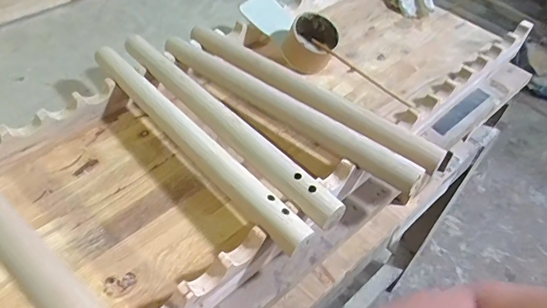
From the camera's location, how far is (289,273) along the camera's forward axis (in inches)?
20.52

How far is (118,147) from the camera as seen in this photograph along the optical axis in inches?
23.57

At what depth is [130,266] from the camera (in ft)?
1.60

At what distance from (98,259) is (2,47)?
1.634 feet

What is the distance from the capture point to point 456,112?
706mm

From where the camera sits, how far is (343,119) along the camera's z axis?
0.58 m

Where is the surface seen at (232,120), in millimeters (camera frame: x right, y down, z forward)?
(-53, -42, 552)

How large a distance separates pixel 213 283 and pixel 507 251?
5.004 feet

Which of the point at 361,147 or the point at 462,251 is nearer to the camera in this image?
the point at 361,147

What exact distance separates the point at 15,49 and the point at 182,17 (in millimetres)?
299

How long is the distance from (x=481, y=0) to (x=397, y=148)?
7.840ft

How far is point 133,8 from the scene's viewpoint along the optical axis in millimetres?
853

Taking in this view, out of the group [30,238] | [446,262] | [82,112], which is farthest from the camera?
[446,262]

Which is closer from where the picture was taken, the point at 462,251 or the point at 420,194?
the point at 420,194

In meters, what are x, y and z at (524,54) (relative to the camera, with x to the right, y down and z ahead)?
(1.391, -0.554, 2.384)

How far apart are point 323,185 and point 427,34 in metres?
0.46

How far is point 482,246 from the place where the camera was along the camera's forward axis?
1.66 meters

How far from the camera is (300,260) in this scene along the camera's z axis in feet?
1.76

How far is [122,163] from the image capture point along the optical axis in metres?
0.58

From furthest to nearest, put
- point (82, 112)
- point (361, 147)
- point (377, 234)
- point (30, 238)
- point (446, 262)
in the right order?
point (446, 262)
point (377, 234)
point (82, 112)
point (361, 147)
point (30, 238)

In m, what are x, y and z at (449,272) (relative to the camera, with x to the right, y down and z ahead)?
(0.640, 0.430, 1.560)

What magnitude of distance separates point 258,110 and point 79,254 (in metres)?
0.31

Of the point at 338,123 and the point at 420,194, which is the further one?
the point at 420,194
